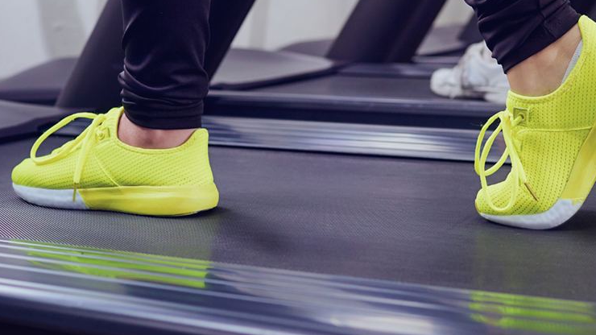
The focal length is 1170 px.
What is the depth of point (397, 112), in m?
2.306
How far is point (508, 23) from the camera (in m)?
1.320
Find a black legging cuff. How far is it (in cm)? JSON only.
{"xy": [542, 34], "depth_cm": 132.2}
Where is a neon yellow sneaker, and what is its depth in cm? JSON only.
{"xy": [564, 133], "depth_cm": 134.5}
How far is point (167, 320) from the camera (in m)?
1.106
